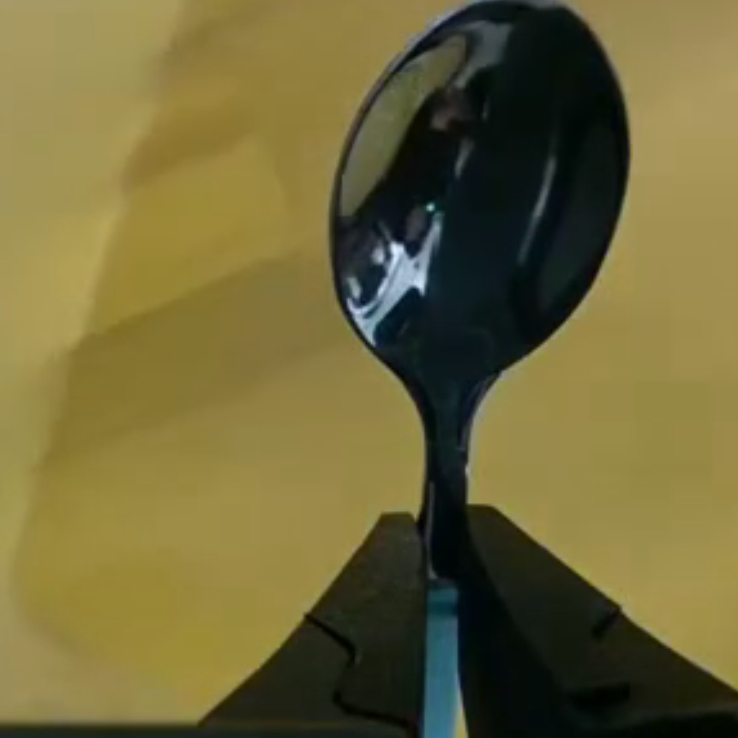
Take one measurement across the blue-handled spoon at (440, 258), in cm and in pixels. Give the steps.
Actual size ≈ 3.1 cm
Endpoints: (332, 204), (564, 320)
Size in pixels = √((564 - 332)² + (320 - 204)²) = 259 px
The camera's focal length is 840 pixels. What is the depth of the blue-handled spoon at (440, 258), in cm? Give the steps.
Distance from the camera = focal length · actual size / size in pixels = 840 · 3.1 / 259 = 10.1 cm
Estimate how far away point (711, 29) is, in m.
0.149
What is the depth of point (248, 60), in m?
0.163
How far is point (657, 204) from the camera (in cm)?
15.8
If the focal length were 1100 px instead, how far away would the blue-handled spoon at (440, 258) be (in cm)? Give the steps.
Distance from the camera = focal length · actual size / size in pixels = 1100 · 3.1 / 259 = 13.2 cm
